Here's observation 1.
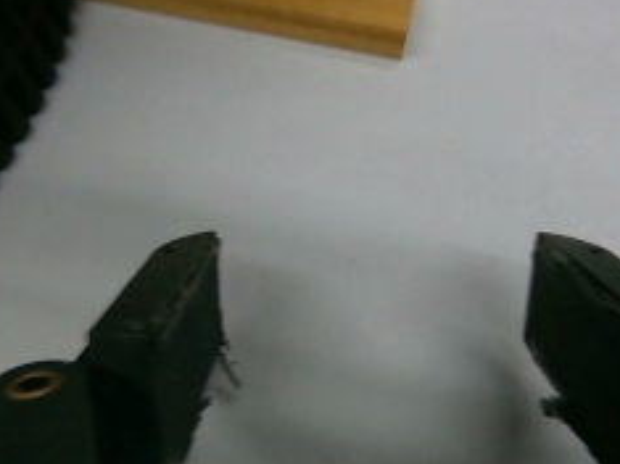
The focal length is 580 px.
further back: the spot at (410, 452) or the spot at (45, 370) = The spot at (410, 452)
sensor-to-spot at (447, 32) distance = 0.164 m
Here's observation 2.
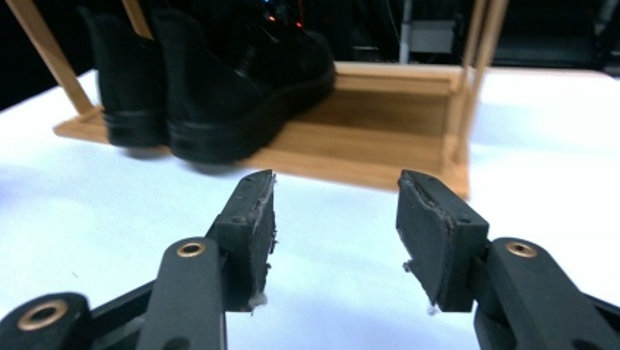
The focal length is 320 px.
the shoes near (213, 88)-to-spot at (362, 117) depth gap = 0.075 m
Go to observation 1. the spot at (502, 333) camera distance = 0.115 m
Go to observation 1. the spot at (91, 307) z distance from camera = 0.116 m
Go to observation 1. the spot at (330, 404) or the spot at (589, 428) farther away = The spot at (330, 404)
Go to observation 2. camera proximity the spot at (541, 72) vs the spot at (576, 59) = The spot at (541, 72)
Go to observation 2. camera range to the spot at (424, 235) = 0.084 m
